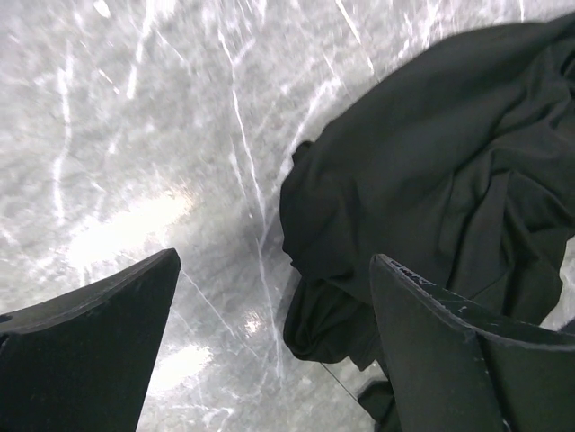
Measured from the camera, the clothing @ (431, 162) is 29 centimeters away.
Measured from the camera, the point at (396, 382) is 11 centimeters away.
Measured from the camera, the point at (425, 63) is 29 centimeters away.
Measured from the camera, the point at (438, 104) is 29 centimeters away.
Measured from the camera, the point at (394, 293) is 11 centimeters away.
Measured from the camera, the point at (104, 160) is 26 centimeters away.
